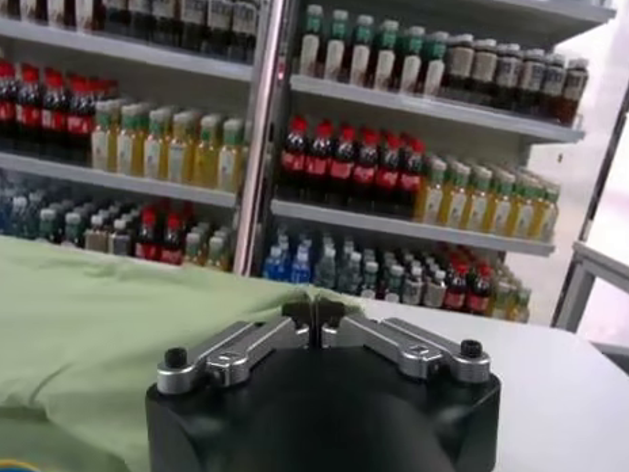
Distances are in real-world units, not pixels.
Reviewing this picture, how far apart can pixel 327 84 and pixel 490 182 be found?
569mm

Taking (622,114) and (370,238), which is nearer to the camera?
(622,114)

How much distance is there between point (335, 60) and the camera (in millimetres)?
1279

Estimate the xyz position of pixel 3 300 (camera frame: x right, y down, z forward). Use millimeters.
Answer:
(-271, 56, 394)

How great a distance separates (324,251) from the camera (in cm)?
138.5

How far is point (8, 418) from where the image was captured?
0.268 metres

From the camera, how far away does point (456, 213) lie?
1356 mm

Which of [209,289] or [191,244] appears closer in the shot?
[209,289]

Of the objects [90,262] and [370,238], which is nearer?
[90,262]

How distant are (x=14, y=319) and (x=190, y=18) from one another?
3.678 feet

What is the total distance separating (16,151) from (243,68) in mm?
692

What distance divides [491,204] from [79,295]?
1207 mm

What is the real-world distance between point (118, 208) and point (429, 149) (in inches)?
42.78

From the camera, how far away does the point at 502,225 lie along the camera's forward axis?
53.85 inches

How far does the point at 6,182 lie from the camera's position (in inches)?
61.12

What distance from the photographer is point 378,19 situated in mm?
1482

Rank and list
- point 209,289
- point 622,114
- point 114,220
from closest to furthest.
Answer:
point 209,289
point 622,114
point 114,220

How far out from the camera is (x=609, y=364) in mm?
468

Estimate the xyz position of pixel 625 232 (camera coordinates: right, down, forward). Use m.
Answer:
(1.446, -0.015, 2.039)

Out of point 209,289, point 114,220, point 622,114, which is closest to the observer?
point 209,289

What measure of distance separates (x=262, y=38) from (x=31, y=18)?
0.664 m

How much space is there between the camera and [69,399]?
0.924 feet

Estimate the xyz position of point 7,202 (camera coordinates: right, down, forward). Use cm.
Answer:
(-91.0, -9.8, 134.6)
